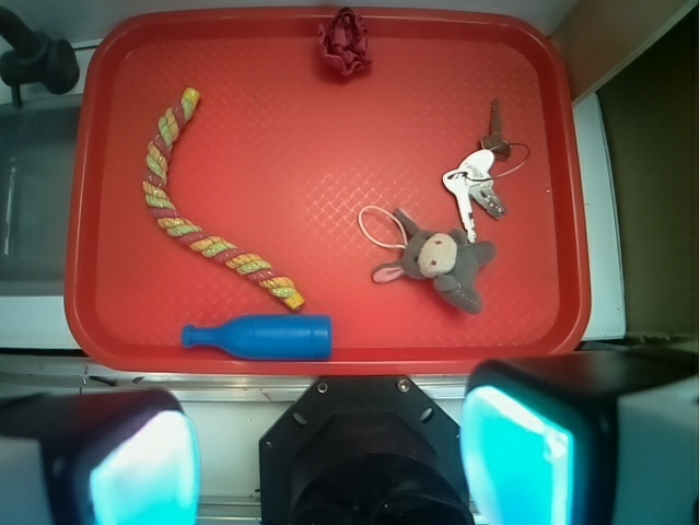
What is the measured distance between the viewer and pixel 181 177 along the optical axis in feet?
0.94

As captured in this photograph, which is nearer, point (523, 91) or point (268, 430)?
point (268, 430)

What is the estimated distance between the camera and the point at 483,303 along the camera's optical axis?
0.28 meters

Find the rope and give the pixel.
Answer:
(183, 230)

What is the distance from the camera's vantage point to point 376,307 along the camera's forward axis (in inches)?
11.10

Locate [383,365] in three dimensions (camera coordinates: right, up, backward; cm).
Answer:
(3.8, -7.2, -26.6)

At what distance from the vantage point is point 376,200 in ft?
0.95

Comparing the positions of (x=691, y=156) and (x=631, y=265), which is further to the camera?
(x=631, y=265)

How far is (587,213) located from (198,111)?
34.1 centimetres

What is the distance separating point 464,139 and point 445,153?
0.069ft

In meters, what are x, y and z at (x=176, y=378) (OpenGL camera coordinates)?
(-0.120, -0.086, -0.274)

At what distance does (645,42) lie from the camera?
8.51 inches

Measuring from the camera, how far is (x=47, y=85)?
0.950 feet

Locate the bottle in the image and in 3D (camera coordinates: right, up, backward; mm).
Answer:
(263, 336), at (-49, -48, -254)

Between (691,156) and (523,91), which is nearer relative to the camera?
(691,156)

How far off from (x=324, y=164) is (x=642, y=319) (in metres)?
0.29

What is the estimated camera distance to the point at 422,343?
0.921ft

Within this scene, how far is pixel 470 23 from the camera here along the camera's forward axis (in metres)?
0.30

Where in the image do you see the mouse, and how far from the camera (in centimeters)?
[438, 260], 25.8 centimeters

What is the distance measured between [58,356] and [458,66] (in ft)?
1.36
